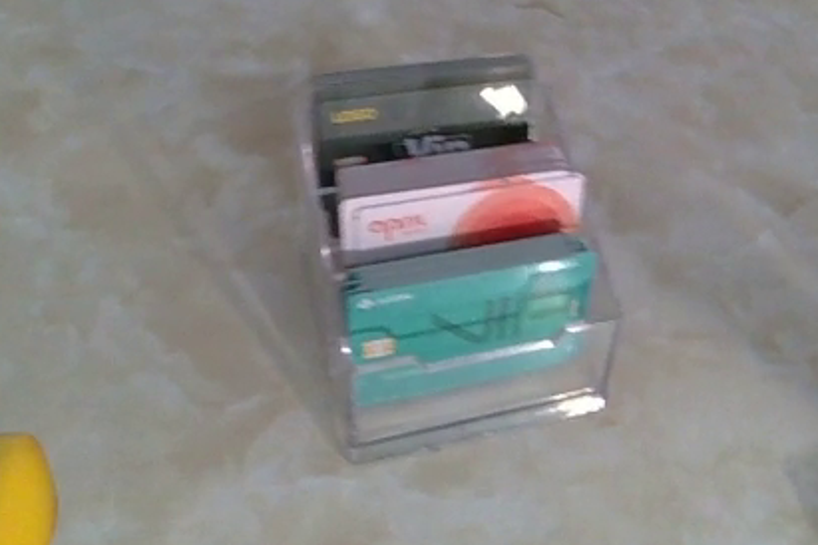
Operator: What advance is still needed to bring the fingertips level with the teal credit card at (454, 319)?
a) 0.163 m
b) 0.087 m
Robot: a
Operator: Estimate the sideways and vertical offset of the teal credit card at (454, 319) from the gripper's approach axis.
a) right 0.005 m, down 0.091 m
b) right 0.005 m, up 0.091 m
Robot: a
